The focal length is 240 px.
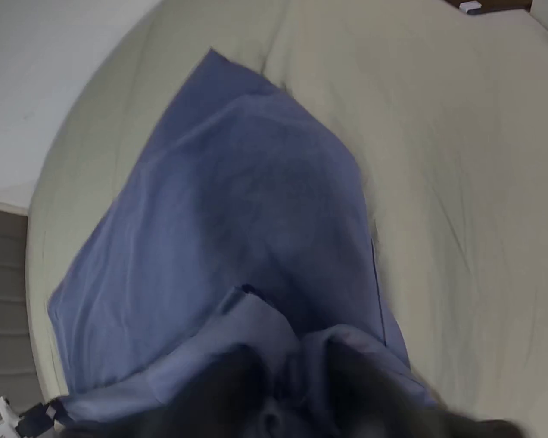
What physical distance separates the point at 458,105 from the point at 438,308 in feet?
0.478

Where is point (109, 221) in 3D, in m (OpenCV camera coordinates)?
(-0.205, -0.002, 0.263)

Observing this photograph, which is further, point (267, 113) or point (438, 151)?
point (267, 113)

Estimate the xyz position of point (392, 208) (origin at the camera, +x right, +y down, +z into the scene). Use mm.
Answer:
(75, -8, 144)

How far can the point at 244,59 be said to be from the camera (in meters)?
0.236

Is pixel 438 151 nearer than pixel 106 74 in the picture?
Yes

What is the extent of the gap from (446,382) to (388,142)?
0.540 ft

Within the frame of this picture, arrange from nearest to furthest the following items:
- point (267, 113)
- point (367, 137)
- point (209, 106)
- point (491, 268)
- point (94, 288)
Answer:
point (491, 268) → point (367, 137) → point (267, 113) → point (209, 106) → point (94, 288)

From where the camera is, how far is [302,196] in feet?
0.527

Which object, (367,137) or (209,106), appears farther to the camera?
(209,106)

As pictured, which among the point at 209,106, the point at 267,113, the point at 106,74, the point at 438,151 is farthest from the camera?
the point at 106,74

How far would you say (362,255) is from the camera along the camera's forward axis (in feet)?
0.449

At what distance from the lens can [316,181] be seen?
158 mm

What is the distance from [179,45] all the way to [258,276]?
0.394 m

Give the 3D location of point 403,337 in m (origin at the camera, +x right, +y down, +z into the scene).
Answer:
(0.079, 0.071, 0.123)

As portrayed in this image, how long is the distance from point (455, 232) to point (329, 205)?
0.083m

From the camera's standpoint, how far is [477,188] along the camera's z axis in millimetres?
121

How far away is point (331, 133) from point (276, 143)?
4.1 centimetres

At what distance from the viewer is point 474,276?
11.2 centimetres

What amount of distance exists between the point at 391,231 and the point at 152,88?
1.257ft

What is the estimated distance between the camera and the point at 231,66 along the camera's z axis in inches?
8.87

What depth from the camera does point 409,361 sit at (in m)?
0.117

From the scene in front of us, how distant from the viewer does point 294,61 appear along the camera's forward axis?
205 millimetres
